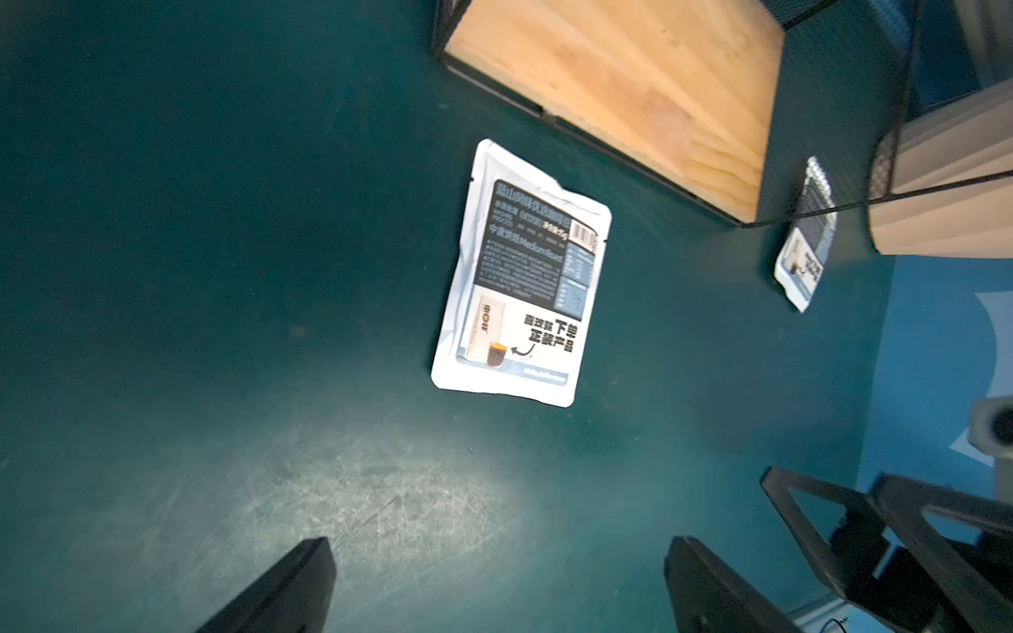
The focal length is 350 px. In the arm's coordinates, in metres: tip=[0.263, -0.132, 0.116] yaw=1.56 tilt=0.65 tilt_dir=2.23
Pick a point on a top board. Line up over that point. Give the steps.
Top board: pixel (659, 73)
Going straight down, the gripper lands at: (399, 426)
Error right in the picture ≈ 0.167 m
Error up in the picture ≈ 0.199 m
Picture right, in the arm's axes = (cos(yaw), sin(yaw)) = (cos(1.56), sin(1.56)) = (0.011, 1.000)
Picture up, in the arm's axes = (-sin(yaw), cos(yaw)) = (-1.000, 0.011)
Move = error right × picture right + error up × picture up = 0.167 × (0.011, 1.000) + 0.199 × (-1.000, 0.011) = (-0.197, 0.169) m
Target = tip + move = (0.263, -0.132) + (-0.197, 0.169) = (0.066, 0.037) m
Length of the move = √((-0.197)² + 0.169²) = 0.260 m
Already lined up (within 0.02 m)? 0.260 ≥ 0.02, so no
